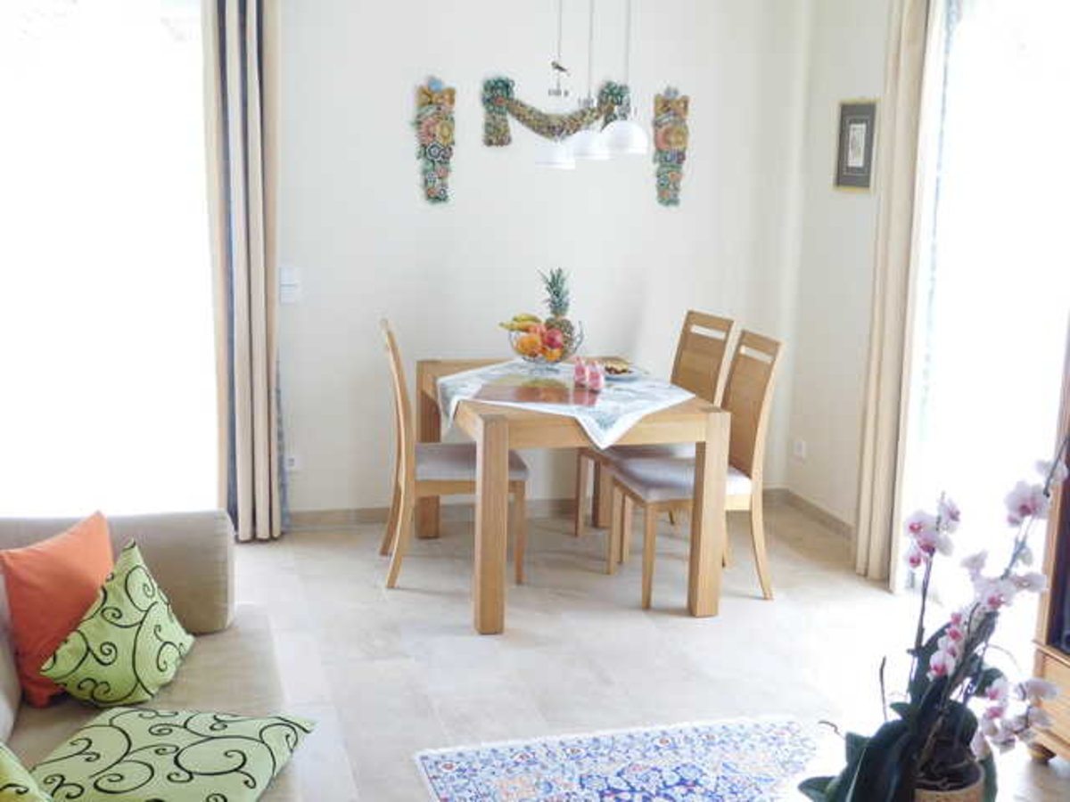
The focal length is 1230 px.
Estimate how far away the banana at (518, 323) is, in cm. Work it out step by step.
Endpoints: (500, 323), (542, 322)
Real size ≈ 17.7 cm
Size in pixels = √((542 − 500)² + (323 − 322)²) = 42 px
Depth = focal length × real size / size in pixels = 1230 × 17.7 / 42 = 518.4 cm
